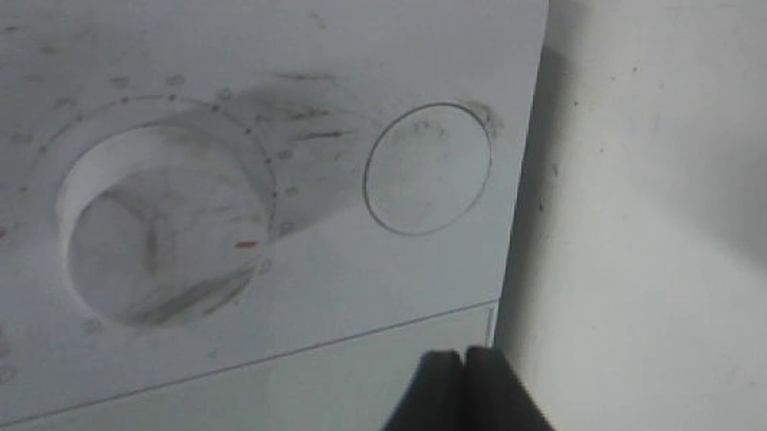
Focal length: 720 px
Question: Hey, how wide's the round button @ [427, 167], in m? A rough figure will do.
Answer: I'd say 0.04 metres.

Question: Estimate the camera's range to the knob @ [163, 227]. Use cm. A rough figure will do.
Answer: The knob @ [163, 227] sits about 14 centimetres away.

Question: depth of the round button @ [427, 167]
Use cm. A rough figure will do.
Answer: That's 18 centimetres.

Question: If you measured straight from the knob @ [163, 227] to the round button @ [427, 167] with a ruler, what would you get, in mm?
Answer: Somewhere around 66 millimetres.

